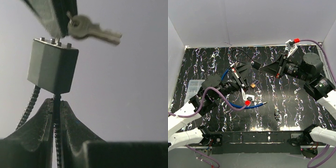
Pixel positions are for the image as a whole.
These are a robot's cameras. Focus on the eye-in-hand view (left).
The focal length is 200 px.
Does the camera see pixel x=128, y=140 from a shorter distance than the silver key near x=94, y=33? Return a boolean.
False

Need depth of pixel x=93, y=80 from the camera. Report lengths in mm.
680 millimeters.

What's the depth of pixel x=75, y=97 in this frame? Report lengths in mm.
Close to 676 millimeters.

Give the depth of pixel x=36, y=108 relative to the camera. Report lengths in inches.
Its depth is about 26.6 inches.

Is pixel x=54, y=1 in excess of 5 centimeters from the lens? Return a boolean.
True

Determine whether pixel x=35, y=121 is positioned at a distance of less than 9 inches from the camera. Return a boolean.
True

